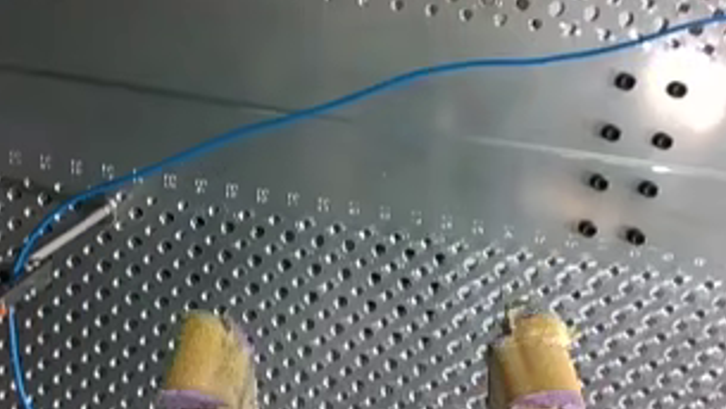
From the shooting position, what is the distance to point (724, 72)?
42.0 centimetres

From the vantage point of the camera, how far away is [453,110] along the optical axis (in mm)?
436

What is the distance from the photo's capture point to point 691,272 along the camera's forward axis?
454mm

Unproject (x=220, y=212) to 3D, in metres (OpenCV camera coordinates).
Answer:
(-0.092, 0.005, 0.464)

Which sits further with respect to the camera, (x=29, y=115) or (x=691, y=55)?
(x=29, y=115)

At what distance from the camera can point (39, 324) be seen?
493 millimetres

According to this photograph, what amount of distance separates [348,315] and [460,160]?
128 mm

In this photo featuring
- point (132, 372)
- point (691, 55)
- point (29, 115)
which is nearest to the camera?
point (691, 55)

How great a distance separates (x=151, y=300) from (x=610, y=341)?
1.012 feet

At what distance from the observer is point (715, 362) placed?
46.8 cm

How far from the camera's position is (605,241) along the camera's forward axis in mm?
452

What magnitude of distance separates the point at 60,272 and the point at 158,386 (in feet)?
0.339

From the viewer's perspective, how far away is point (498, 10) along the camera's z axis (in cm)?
41.9

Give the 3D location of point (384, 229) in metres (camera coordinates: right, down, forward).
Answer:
(0.014, 0.016, 0.460)

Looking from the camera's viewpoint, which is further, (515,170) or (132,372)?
(132,372)

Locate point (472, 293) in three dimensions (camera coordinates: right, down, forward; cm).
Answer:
(7.2, 5.9, 46.7)

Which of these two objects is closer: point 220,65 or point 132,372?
point 220,65

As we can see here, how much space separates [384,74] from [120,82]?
0.162m

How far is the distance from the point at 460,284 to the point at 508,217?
0.054 m

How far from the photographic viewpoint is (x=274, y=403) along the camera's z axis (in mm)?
499

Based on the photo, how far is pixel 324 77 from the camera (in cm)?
43.6

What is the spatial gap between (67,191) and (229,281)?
11.9cm

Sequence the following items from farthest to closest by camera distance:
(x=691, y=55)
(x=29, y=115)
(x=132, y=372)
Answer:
1. (x=132, y=372)
2. (x=29, y=115)
3. (x=691, y=55)
